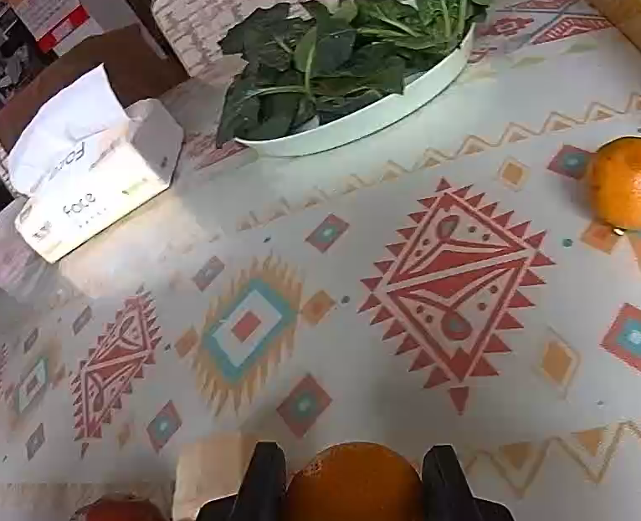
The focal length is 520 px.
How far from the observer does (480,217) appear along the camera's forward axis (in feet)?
0.645

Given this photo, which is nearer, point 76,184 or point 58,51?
point 76,184

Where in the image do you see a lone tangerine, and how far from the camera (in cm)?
(633, 182), 13.7 cm

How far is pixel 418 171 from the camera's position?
236mm

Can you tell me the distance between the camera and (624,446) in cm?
11.2

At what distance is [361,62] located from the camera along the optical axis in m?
0.250

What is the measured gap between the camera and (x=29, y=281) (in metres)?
0.434

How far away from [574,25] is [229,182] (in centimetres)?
24.2

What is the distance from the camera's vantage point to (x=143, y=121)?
0.372 m

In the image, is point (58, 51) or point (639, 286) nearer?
point (639, 286)

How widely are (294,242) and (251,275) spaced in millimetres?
26

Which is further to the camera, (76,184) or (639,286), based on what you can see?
(76,184)

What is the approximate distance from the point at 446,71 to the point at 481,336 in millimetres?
168

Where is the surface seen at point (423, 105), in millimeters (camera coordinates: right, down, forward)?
(57, -88, 276)

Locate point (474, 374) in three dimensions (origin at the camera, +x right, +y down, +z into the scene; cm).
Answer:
(4.7, 3.5, 15.1)

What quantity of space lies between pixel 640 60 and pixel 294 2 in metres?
0.644

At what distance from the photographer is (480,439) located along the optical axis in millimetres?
135

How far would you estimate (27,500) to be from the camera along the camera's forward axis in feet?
0.726
